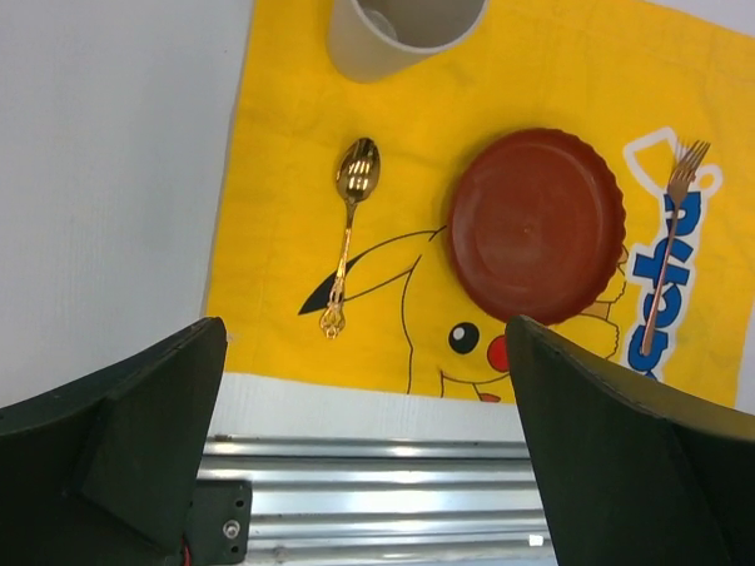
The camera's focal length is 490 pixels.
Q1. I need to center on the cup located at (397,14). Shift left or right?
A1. Right

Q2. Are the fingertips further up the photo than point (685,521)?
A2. Yes

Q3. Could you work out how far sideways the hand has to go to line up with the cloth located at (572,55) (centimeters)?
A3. Right 18.6 centimeters

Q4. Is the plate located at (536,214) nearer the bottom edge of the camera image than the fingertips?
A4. No

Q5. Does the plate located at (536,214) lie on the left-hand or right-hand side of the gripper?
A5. Right

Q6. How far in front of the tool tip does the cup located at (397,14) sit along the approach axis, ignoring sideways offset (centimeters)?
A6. 31.1 centimeters

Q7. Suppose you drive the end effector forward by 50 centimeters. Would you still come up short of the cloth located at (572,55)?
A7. No

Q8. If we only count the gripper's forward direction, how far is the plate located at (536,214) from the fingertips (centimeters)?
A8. 23.9 centimeters

